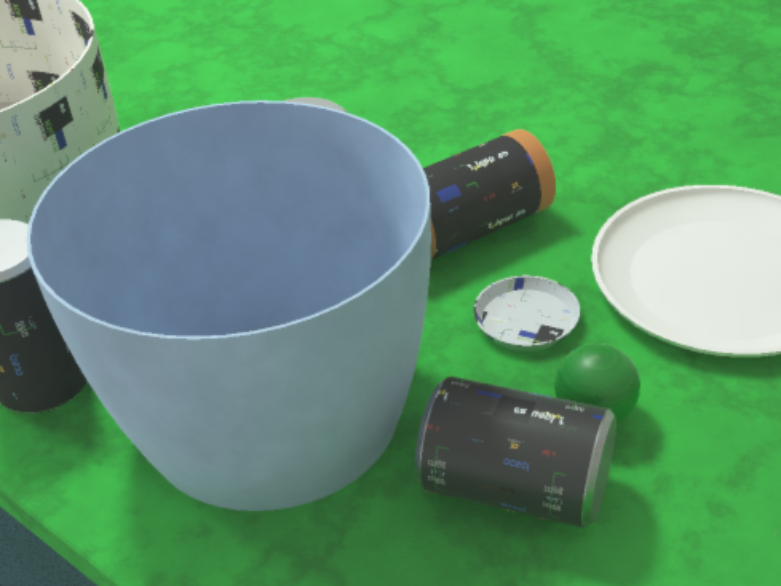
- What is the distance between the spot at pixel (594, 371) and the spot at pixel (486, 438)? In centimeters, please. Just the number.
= 9.9
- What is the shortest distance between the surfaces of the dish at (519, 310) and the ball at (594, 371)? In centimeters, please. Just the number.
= 4.2
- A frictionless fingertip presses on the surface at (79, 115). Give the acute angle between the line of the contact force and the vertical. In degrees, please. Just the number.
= 90
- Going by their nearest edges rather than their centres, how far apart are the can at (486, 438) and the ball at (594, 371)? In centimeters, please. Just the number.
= 1.3
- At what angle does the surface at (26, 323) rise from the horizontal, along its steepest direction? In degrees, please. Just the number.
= 90
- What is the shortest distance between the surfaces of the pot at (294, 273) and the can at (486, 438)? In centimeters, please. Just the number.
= 1.9
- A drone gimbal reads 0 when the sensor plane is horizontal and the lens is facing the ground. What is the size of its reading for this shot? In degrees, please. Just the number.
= 50
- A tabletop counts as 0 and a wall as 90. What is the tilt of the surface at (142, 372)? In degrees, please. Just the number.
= 86
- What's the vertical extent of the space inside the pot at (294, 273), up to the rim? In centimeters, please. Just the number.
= 16.8
